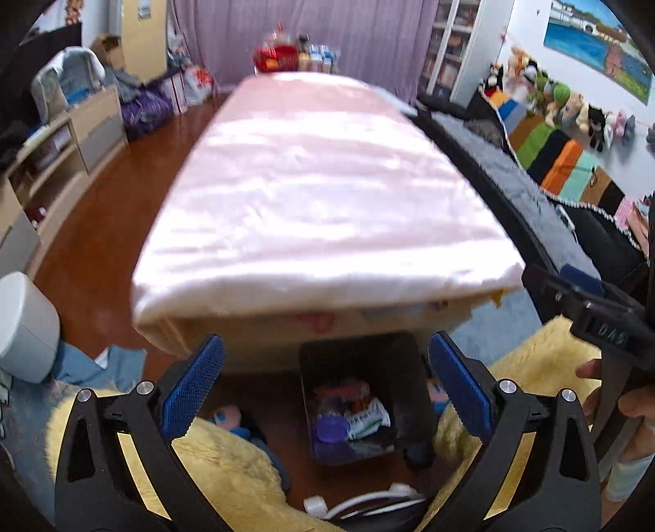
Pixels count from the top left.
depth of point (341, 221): 30.4 centimeters
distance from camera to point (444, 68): 155.4 centimeters
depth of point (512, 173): 102.6 centimeters
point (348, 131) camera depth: 48.4 centimeters
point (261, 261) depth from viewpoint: 24.7 centimeters
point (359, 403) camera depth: 48.3 centimeters
